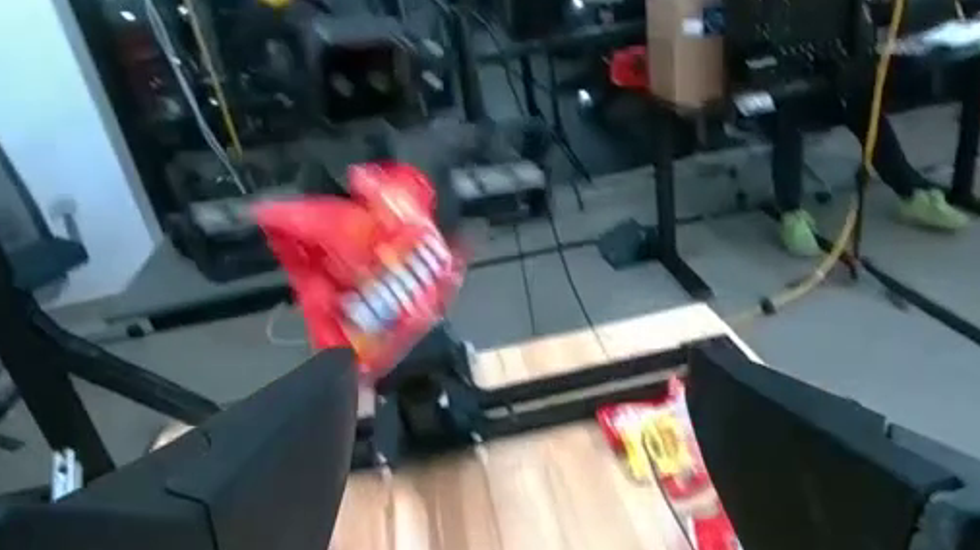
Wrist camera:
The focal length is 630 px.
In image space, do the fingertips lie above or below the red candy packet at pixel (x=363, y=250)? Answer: The fingertips appear below the red candy packet at pixel (x=363, y=250) in the photo.
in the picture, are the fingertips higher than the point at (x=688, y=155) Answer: No.
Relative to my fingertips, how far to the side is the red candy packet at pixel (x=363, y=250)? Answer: That's 5.2 centimetres left.
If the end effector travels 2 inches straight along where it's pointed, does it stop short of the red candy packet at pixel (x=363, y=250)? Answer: yes
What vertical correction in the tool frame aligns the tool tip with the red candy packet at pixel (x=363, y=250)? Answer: It's 2.4 centimetres down.
